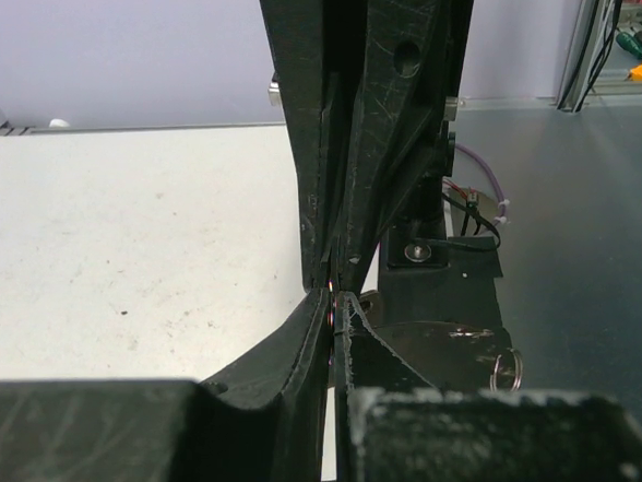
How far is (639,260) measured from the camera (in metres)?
0.50

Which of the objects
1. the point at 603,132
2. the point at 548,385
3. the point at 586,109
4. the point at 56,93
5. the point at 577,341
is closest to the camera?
the point at 548,385

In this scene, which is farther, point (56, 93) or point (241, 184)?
point (56, 93)

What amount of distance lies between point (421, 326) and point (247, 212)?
290 millimetres

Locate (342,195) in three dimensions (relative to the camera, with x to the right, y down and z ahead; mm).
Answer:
(8, -16, 168)

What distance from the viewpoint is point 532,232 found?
21.75 inches

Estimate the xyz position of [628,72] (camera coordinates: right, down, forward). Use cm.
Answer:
(56.7, -31.0, 83.2)

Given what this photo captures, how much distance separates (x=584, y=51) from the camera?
26.77 inches

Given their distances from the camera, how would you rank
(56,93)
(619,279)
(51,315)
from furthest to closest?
(56,93)
(51,315)
(619,279)

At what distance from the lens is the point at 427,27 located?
0.427 feet

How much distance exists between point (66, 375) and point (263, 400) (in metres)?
0.50

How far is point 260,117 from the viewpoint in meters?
0.88

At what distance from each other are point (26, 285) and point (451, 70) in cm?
59.5

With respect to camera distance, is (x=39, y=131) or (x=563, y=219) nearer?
(x=563, y=219)

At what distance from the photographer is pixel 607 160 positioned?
0.64 metres

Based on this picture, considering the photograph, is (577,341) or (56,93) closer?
(577,341)

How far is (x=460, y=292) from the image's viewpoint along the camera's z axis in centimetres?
49.6

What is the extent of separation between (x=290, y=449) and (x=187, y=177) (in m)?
0.69

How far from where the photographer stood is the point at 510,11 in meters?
0.70

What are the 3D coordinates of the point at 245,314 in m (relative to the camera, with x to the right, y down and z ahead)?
(-0.081, 0.079, 0.515)

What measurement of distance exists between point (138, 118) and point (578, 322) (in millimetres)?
816

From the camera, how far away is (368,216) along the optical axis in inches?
5.93

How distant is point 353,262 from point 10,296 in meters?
0.57
